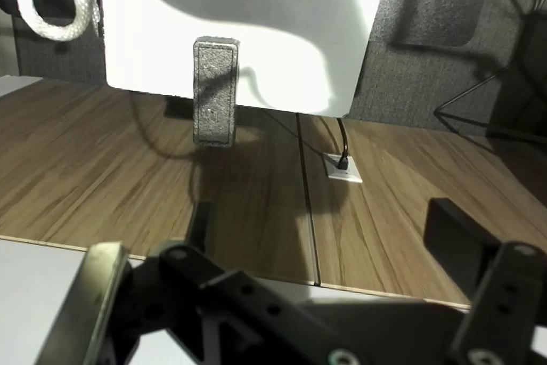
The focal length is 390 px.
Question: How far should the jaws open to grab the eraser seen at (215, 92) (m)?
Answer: approx. 0.05 meters

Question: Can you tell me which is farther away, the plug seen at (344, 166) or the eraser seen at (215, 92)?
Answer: the plug

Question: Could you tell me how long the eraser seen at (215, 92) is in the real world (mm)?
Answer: approx. 124 millimeters

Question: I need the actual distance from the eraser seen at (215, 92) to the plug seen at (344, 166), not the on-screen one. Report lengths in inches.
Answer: approx. 23 inches

